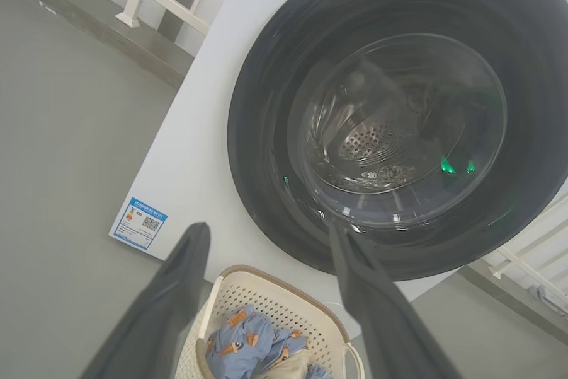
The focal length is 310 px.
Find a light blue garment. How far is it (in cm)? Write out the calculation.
Pixel: (240, 343)
Edges: (217, 330), (259, 362)
Size in pixels = √((259 - 217)² + (362 - 330)²) = 53 px
Actual size ≈ 9.3 cm
Depth = focal length × actual size / size in pixels = 310 × 9.3 / 53 = 54.4 cm
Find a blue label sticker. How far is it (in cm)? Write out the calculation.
Pixel: (142, 220)
Edges: (123, 215), (156, 233)
Size in pixels = √((156 - 123)² + (233 - 215)²) = 38 px
Actual size ≈ 6.7 cm
Depth = focal length × actual size / size in pixels = 310 × 6.7 / 38 = 54.7 cm
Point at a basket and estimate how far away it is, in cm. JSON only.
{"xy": [245, 286], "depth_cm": 60.0}
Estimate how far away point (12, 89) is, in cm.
71.8
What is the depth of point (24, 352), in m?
0.410
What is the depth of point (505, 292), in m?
1.747
